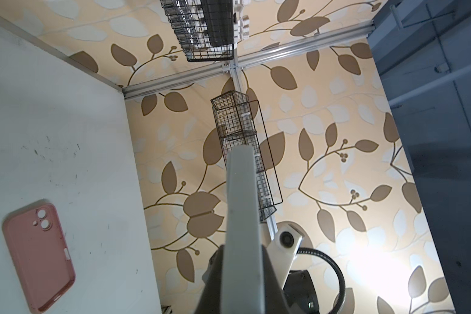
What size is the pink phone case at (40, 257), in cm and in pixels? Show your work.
Real size ≈ 15.4 cm
Endpoints: (26, 209), (54, 301)
Size in the image = √((54 - 26)² + (301 - 209)²) = 96 px
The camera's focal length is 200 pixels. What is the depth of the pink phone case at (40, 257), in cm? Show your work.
Depth = focal length · real size / size in the image = 200 · 15.4 / 96 = 32.1 cm
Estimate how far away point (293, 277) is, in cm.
37.6
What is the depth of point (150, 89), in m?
0.768
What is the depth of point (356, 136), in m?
0.745
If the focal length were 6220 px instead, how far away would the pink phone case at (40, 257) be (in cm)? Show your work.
Depth = focal length · real size / size in the image = 6220 · 15.4 / 96 = 997.8 cm
